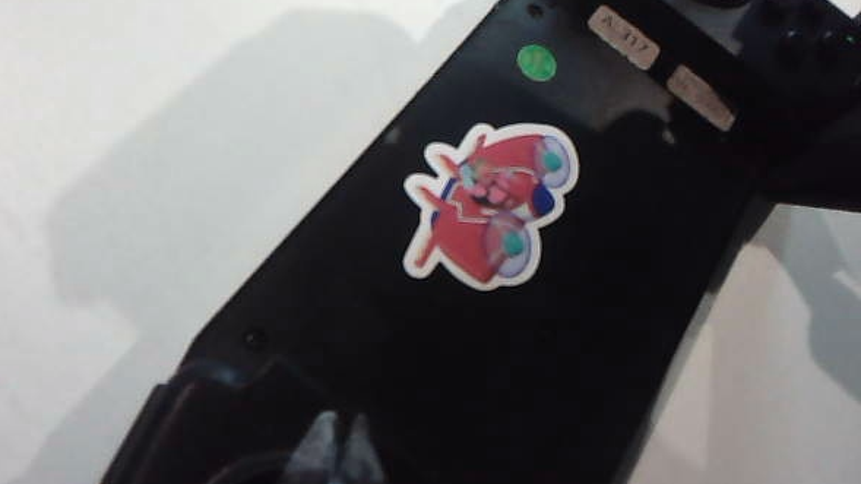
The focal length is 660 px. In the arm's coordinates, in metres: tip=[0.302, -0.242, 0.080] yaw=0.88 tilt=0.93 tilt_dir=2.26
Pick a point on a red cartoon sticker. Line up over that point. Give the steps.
Red cartoon sticker: pixel (499, 186)
Going straight down, the gripper lands at: (296, 448)
Offset right in the picture ≈ 0.036 m
Offset up in the picture ≈ 0.053 m
Picture right, in the arm's axes = (cos(yaw), sin(yaw)) = (cos(0.88), sin(0.88)) = (0.637, 0.771)
Picture up, in the arm's axes = (-sin(yaw), cos(yaw)) = (-0.771, 0.637)
Move = offset right × picture right + offset up × picture up = 0.036 × (0.637, 0.771) + 0.053 × (-0.771, 0.637) = (-0.018, 0.062) m
Target = tip + move = (0.302, -0.242) + (-0.018, 0.062) = (0.284, -0.180) m
Distance to move = √((-0.018)² + 0.062²) = 0.065 m
Lined up before moving (within 0.02 m)? 0.065 ≥ 0.02, so no
